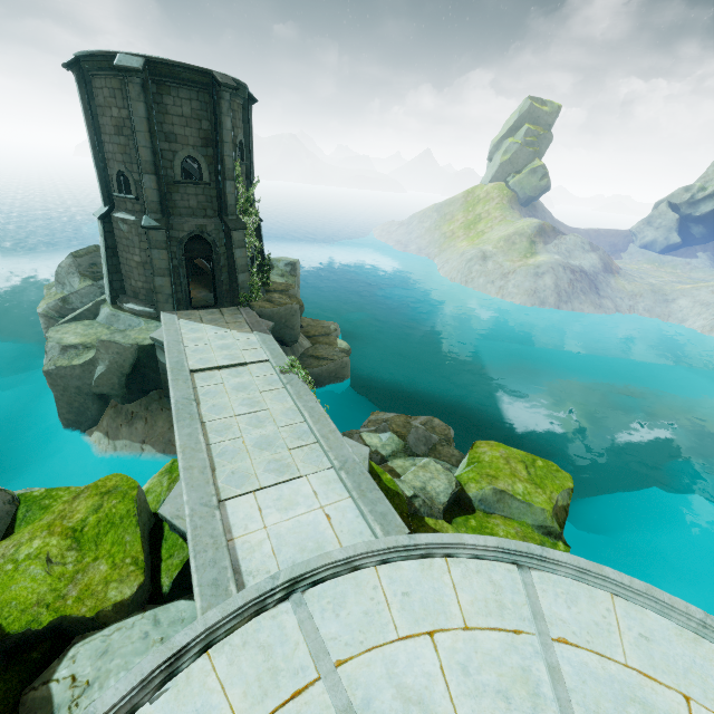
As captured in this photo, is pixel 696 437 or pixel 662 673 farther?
pixel 696 437

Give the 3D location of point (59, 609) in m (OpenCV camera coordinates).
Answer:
(-5.14, 4.37, 6.17)

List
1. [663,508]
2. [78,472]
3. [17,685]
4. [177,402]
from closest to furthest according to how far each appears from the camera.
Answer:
[17,685] → [177,402] → [78,472] → [663,508]

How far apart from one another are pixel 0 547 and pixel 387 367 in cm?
3324

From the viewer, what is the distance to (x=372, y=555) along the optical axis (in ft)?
23.2

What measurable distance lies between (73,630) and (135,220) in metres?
15.3

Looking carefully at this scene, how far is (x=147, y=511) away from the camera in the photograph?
27.0 feet

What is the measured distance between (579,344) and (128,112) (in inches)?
1589

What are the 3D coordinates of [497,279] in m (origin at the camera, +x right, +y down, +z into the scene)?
(17.37, -9.62, 44.28)

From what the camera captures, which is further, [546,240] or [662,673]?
[546,240]

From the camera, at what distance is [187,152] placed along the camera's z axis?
15117mm

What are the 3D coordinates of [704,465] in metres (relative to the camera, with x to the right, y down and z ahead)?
(24.15, 7.56, 24.81)

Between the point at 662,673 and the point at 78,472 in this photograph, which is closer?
the point at 662,673

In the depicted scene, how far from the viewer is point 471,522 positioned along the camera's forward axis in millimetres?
11180

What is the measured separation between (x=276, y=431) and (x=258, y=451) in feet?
3.01

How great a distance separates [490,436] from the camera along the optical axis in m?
29.0

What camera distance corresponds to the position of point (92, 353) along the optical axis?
52.4 feet

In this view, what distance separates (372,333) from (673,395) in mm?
30113

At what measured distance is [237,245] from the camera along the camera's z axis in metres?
17.4

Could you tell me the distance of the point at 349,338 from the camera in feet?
138

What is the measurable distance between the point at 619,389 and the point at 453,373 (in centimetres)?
1564

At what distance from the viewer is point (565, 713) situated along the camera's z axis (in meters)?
5.27

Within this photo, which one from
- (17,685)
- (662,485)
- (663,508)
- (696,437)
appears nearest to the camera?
(17,685)
